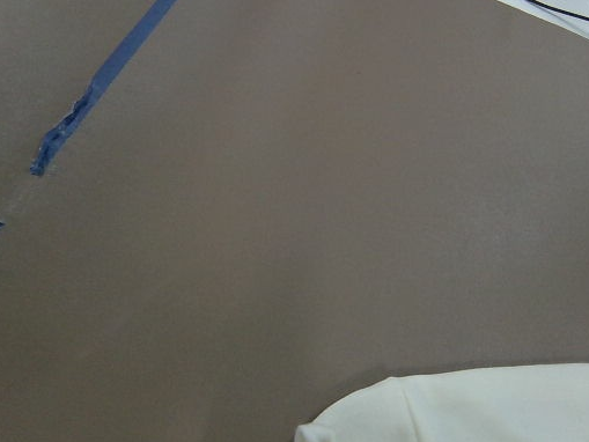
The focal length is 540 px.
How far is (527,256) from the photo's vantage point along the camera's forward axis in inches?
10.95

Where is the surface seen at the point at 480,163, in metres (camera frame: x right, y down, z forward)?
(0.104, -0.032, 0.301)

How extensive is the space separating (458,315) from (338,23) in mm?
190

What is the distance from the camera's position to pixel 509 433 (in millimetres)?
232

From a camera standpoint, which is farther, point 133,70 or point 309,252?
point 133,70

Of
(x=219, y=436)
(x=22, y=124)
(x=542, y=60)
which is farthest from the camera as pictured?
(x=542, y=60)

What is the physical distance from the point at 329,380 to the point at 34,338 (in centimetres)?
12.2

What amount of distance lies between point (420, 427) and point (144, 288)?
131 millimetres

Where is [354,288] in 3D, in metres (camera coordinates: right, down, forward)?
(0.028, 0.032, 0.252)

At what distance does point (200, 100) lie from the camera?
28.5 cm

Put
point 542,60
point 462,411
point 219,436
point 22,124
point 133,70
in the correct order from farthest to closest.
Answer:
1. point 542,60
2. point 133,70
3. point 22,124
4. point 462,411
5. point 219,436

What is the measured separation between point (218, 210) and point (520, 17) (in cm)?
25.8

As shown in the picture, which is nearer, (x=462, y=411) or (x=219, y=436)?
(x=219, y=436)

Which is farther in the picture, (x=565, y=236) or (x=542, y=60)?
(x=542, y=60)

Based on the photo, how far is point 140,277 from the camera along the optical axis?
235 mm

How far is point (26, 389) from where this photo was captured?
0.676ft

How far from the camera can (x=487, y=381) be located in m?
0.242

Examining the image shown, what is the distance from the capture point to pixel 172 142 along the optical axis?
0.270m

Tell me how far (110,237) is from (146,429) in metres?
0.084

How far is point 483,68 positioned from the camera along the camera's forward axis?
0.337m

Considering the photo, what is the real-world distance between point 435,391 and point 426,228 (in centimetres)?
8.1

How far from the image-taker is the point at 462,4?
363 millimetres

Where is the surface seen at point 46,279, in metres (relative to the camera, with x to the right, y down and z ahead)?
(-0.105, 0.025, 0.227)
